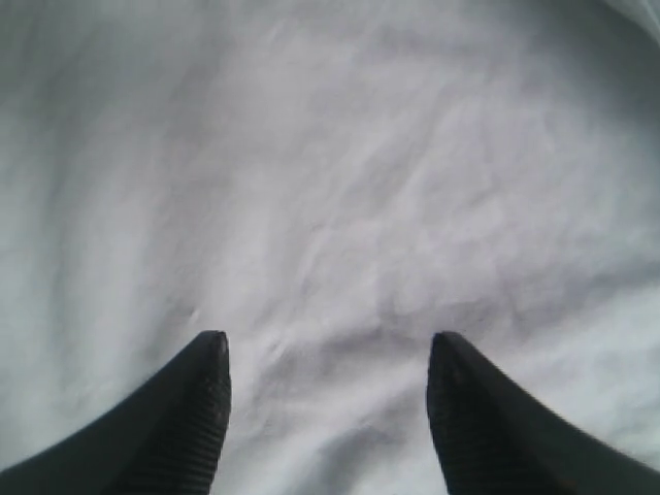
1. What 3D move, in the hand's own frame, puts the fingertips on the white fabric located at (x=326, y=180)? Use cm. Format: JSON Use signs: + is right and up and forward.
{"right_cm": 0.1, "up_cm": 2.5, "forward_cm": 6.9}
